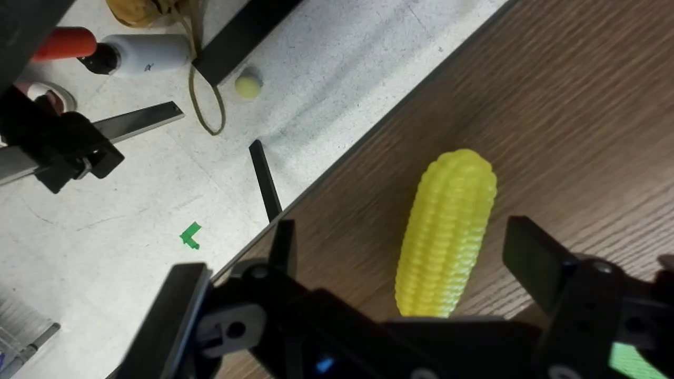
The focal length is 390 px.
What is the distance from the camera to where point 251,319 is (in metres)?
0.115

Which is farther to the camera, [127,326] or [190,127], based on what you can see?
[127,326]

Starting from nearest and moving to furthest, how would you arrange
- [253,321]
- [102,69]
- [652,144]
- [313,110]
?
[253,321] → [652,144] → [102,69] → [313,110]

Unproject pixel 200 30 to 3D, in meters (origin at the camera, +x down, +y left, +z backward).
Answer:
(-0.369, 0.313, -0.885)

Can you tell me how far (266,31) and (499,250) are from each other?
0.781 meters

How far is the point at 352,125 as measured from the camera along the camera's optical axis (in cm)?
97.1

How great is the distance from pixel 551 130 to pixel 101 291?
53.64 inches

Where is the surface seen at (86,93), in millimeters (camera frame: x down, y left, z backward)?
(-244, 630, -970)

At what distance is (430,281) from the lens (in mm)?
188

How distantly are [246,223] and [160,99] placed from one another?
1.279 ft

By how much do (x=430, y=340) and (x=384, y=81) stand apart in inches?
35.12

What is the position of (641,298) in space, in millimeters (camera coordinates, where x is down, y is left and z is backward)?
(31, -87, -112)

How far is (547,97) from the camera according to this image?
0.634 feet

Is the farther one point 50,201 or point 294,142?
point 50,201

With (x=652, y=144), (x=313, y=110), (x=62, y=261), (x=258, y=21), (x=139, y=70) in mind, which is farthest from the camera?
(x=62, y=261)

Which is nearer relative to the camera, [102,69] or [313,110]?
[102,69]

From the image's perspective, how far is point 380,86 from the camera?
36.62 inches

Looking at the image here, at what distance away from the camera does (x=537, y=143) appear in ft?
0.663

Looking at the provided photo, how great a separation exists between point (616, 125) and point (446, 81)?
0.291 feet

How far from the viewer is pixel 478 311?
0.243 metres

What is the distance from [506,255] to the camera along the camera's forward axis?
0.532 feet

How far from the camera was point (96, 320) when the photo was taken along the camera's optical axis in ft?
4.118

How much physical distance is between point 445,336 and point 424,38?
89.5 cm
